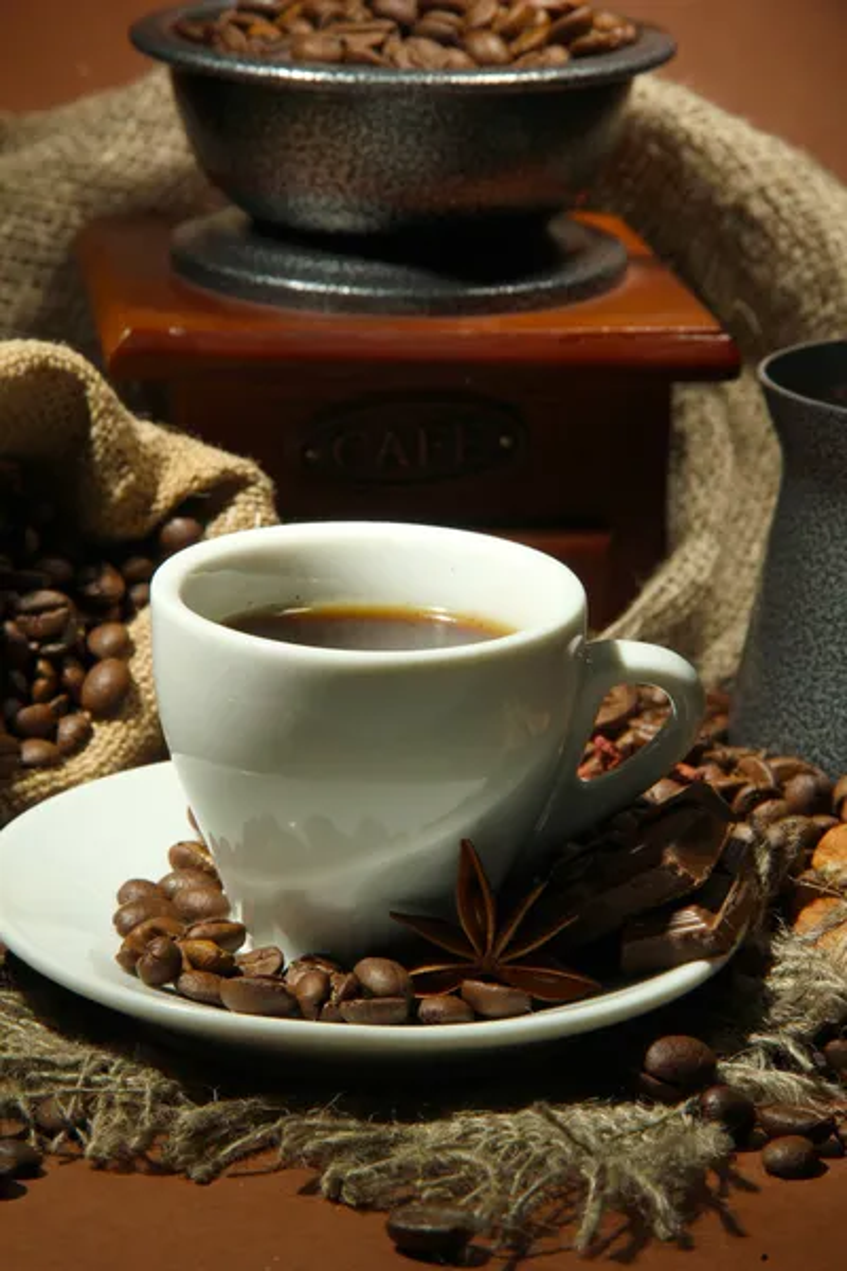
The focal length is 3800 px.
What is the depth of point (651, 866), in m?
0.75
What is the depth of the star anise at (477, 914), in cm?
72.6
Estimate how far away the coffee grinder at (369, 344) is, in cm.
92.4
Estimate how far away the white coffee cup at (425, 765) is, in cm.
72.8
